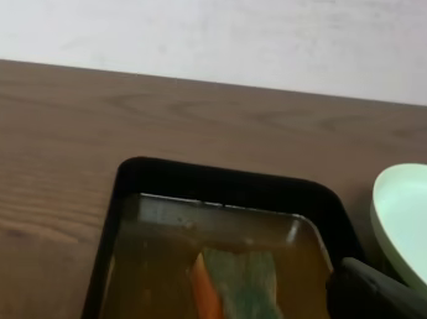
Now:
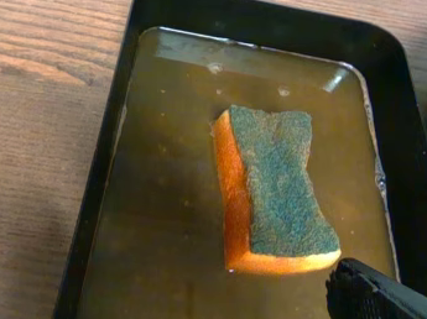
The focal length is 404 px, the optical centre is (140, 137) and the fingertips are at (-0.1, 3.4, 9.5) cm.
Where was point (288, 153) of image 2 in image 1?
[258, 287]
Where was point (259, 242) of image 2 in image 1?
out of view
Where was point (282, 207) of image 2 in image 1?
out of view
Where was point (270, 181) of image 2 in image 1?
[245, 312]
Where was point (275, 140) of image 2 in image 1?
[245, 276]
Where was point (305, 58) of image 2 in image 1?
[263, 213]
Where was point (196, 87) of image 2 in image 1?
[173, 240]
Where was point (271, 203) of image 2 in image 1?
out of view
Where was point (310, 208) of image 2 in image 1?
out of view
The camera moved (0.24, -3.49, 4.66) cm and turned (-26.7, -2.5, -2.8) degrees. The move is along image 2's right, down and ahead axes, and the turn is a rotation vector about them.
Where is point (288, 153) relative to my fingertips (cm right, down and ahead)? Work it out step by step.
In image 1: (258, 287)
Lens distortion: small
Corrected for the turn = (258, 287) rotated by (26.7, 2.5, 2.8) degrees = (267, 99)
Disparity in y = 99 - 153 = -54 px
Pixels from centre = 99 - 137 = -38 px
Depth = (focal length * move down - pixels from centre * move ahead) / disparity = (404 * (-3.49) - (-38) * 4.66) / (-54) = (-1409.96 - (-177.08)) / (-54) = -1232.88 / (-54) = 22.8 cm
Right of the camera = (x - centre x) * depth / focal length = (288 - 140) * 22.8 / 404 = 8.4 cm
Down from the camera = (y - centre y) * depth / focal length = (153 - 137) * 22.8 / 404 = 0.9 cm
Offset = (right, down, depth) - fingertips = (8.4, 0.9, 22.8) - (-0.1, 3.4, 9.5) = (8.5, -2.5, 13.3) cm
Between the fingers? no
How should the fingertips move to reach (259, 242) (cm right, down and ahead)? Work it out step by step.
In image 1: out of view, so can't triangulate
Depth by eye ~ 20.0 cm
Right of the camera = (x - centre x) * depth / focal length = (259 - 140) * 20.0 / 404 = 5.9 cm
Down from the camera = (y - centre y) * depth / focal length = (242 - 137) * 20.0 / 404 = 5.2 cm
Offset = (right, down, depth) - fingertips = (5.9, 5.2, 20.0) - (-0.1, 3.4, 9.5) = (6.0, 1.8, 10.5) cm
Between the fingers? no
